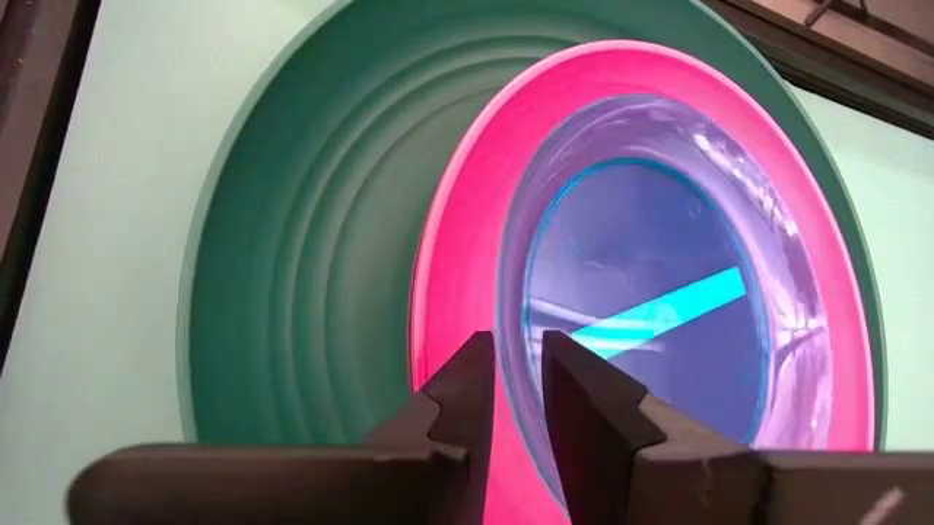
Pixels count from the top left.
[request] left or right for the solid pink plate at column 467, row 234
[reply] For the solid pink plate at column 467, row 234, it's left.
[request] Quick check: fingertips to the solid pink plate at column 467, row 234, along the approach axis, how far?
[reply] The solid pink plate at column 467, row 234 is 3.5cm ahead.
